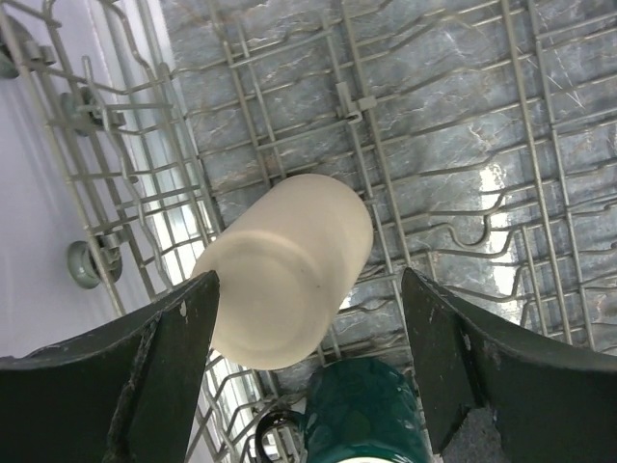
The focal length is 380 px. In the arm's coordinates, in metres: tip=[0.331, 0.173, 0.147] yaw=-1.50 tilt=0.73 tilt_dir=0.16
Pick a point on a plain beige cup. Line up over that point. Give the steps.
Plain beige cup: pixel (287, 262)
Where the gripper would land: (309, 280)
Error right in the image ≈ -0.008 m
Error up in the image ≈ 0.009 m
Image right, in the arm's axes = (cos(yaw), sin(yaw)) = (cos(-1.50), sin(-1.50)) = (0.071, -0.997)
Image up, in the arm's axes = (-sin(yaw), cos(yaw)) = (0.997, 0.071)
Move = error right × image right + error up × image up = -0.008 × (0.071, -0.997) + 0.009 × (0.997, 0.071) = (0.008, 0.009) m
Target = tip + move = (0.331, 0.173) + (0.008, 0.009) = (0.339, 0.182) m
Length of the move = √(0.008² + 0.009²) = 0.012 m
Lined up before moving (within 0.02 m)? 0.012 < 0.02, so yes
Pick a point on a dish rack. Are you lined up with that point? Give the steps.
Dish rack: pixel (466, 115)
Where the gripper would land: (309, 280)
Error right in the image ≈ 0.098 m
Error up in the image ≈ 0.082 m
Image right, in the arm's axes = (cos(yaw), sin(yaw)) = (cos(-1.50), sin(-1.50)) = (0.071, -0.997)
Image up, in the arm's axes = (-sin(yaw), cos(yaw)) = (0.997, 0.071)
Move = error right × image right + error up × image up = 0.098 × (0.071, -0.997) + 0.082 × (0.997, 0.071) = (0.089, -0.092) m
Target = tip + move = (0.331, 0.173) + (0.089, -0.092) = (0.420, 0.081) m
Length of the move = √(0.089² + (-0.092)²) = 0.128 m
Lined up (within 0.02 m)? 0.128 ≥ 0.02, so no
